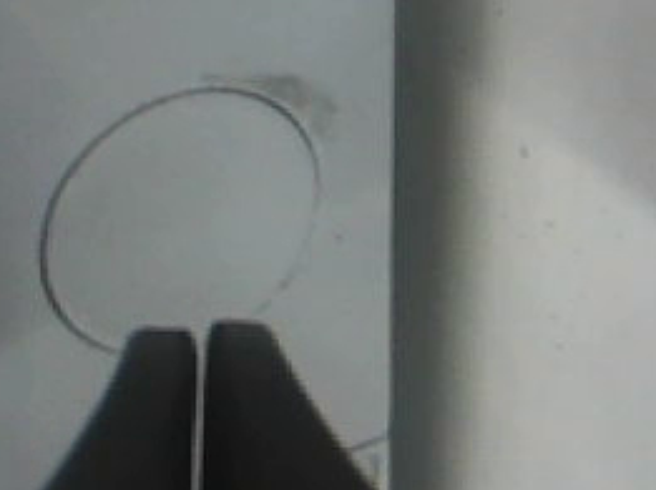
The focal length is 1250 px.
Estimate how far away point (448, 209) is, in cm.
18.1
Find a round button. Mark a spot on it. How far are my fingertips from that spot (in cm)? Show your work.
Where the fingertips would meet: at (193, 415), depth ≈ 12.0 cm
Round button: at (182, 214), depth ≈ 14.4 cm
Forward = object depth - fingertip depth = 14.4 - 12.0 = 2.4 cm
Right of the fingertips ≈ -0.1 cm
Down from the fingertips ≈ -1.7 cm
Total distance = sqrt(forward^2 + right^2 + down^2) = sqrt(2.4^2 + (-0.1)^2 + (-1.7)^2) = 2.9 cm
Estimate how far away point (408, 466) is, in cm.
21.2
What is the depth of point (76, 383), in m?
0.149
